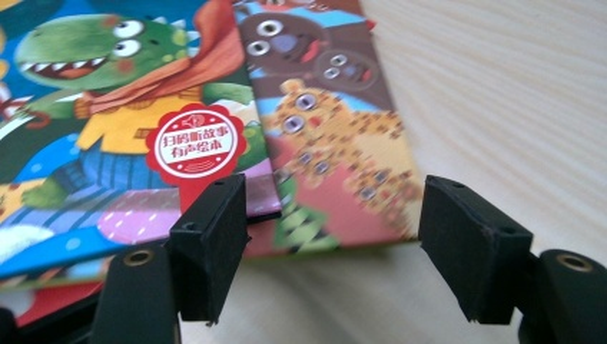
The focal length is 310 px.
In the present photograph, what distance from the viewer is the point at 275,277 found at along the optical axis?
13.4 cm

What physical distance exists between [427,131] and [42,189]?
0.170 metres

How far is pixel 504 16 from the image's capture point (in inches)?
8.60

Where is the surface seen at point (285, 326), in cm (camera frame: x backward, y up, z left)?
(-12.5, -6.2, 0.7)

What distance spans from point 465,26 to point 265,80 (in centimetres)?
15.8

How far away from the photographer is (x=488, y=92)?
0.609 feet

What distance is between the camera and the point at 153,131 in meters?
0.109

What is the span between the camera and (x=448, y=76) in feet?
0.627

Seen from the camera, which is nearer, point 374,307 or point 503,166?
point 374,307

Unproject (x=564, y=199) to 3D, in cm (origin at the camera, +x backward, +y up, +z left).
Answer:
(-15.3, -1.4, -13.0)

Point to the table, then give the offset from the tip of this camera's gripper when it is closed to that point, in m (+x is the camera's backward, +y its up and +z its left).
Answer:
(501,92), offset (-0.073, 0.054, -0.111)

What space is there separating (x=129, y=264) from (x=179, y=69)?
0.097m

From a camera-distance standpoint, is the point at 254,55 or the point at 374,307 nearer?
the point at 374,307

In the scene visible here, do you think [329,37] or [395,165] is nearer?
[395,165]

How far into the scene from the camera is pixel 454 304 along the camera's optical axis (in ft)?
0.425

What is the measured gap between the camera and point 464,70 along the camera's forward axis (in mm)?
194

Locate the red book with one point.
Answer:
(59, 303)

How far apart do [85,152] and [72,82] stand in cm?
4.3

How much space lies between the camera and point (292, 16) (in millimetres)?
167
